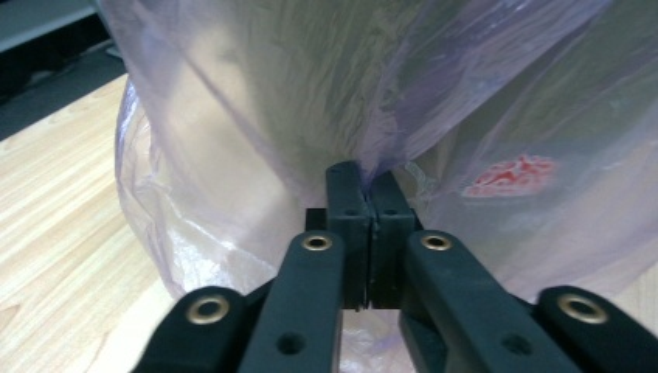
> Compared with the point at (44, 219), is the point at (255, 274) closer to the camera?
Yes.
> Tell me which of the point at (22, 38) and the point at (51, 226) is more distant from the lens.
The point at (22, 38).
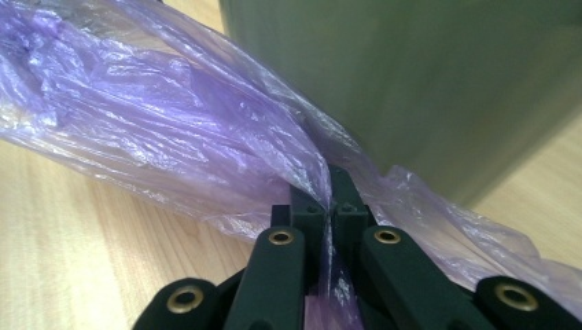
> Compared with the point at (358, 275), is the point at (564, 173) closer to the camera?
No.
